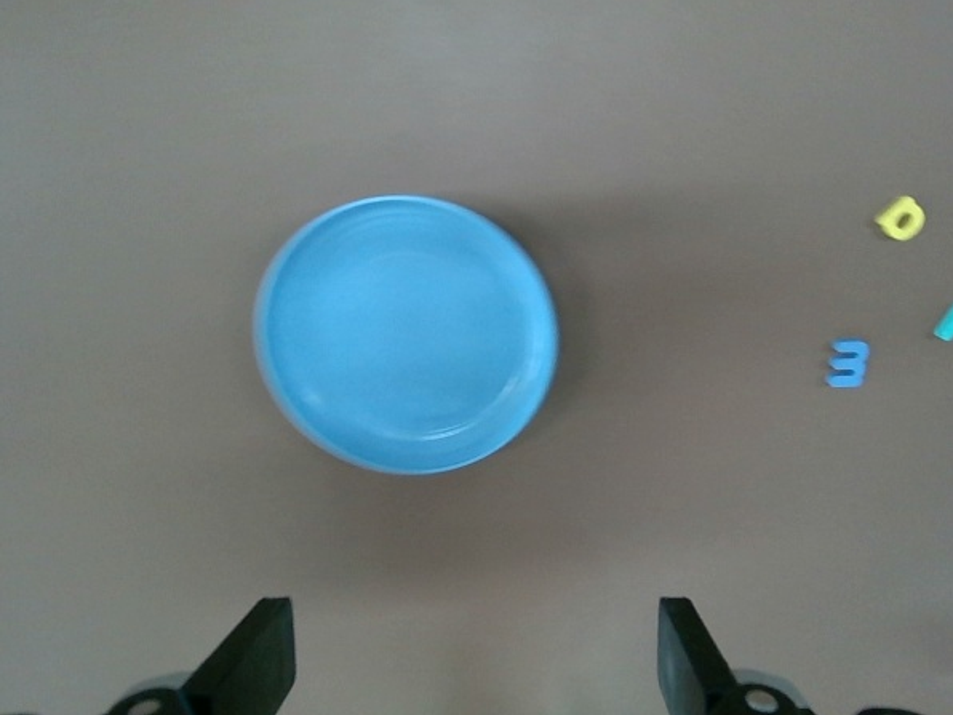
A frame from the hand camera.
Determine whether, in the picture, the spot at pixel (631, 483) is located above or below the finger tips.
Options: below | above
above
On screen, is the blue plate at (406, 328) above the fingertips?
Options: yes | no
yes
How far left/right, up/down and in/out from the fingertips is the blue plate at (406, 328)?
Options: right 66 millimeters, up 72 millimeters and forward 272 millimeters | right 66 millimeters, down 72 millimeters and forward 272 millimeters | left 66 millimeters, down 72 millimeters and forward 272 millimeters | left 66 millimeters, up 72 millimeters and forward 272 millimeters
left 66 millimeters, up 72 millimeters and forward 272 millimeters
